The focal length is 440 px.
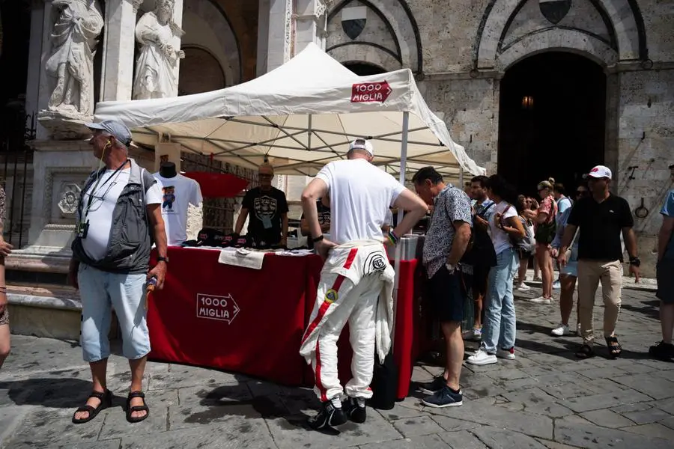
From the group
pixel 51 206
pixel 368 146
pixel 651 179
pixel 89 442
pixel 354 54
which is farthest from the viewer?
pixel 354 54

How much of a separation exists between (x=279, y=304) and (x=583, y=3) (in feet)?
43.7

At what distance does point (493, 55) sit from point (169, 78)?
988 centimetres

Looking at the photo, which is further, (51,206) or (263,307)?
(51,206)

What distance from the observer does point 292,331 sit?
12.8 feet

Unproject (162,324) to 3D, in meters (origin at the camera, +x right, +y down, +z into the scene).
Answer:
(-1.73, 0.99, 4.41)

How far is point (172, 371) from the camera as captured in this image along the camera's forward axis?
13.6 feet

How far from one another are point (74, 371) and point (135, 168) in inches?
85.4

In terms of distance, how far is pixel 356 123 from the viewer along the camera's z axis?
657 centimetres

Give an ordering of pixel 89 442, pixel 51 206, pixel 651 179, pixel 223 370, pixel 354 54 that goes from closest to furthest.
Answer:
pixel 89 442, pixel 223 370, pixel 51 206, pixel 651 179, pixel 354 54

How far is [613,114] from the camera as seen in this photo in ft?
40.5

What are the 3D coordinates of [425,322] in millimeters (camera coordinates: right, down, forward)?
(841, 933, 4211)

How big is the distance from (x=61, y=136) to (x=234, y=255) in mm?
3683

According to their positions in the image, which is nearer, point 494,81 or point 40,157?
point 40,157

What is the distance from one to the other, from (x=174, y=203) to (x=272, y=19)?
6241mm

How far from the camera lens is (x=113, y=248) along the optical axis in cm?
304

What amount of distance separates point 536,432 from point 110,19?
22.8 ft

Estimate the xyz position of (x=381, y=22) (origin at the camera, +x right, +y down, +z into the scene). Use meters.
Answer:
(1.41, -6.39, 14.09)

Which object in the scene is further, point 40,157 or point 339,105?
point 40,157

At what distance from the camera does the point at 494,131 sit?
13.1 m

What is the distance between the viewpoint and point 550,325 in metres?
6.46

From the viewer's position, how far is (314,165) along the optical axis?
8.57 meters

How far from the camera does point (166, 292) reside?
439cm
